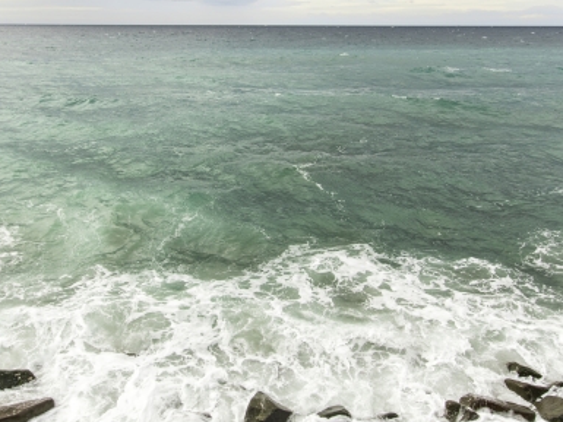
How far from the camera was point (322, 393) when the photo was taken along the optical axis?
9.49 meters

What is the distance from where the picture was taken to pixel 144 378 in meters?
9.50

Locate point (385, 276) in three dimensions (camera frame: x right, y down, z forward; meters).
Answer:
(2.84, 1.80, 13.83)

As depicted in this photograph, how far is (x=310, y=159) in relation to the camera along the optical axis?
78.5 feet

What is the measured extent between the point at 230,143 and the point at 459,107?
20.8m

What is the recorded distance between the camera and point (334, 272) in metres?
13.9

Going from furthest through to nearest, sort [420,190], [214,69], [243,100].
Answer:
[214,69]
[243,100]
[420,190]

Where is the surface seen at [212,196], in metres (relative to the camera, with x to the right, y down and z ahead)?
(-2.78, -0.60, 18.99)

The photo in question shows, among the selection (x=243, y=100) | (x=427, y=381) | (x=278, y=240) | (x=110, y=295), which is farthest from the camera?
(x=243, y=100)

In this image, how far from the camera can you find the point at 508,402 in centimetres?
950

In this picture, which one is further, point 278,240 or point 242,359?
point 278,240

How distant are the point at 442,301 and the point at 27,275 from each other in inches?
441

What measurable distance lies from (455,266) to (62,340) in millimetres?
10817

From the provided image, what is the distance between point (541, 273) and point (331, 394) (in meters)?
8.22

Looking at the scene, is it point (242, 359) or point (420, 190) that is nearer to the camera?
point (242, 359)

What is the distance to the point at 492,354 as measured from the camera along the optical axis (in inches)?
430

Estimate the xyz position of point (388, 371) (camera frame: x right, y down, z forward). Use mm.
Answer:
(2123, 3239, 10230)

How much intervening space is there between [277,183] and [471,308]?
33.1 ft

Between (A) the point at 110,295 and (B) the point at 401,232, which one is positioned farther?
(B) the point at 401,232

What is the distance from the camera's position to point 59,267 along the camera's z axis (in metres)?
13.5

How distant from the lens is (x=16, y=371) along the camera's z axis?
9225 millimetres

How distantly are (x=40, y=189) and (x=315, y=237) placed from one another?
11.5m

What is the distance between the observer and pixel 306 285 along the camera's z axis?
13217mm
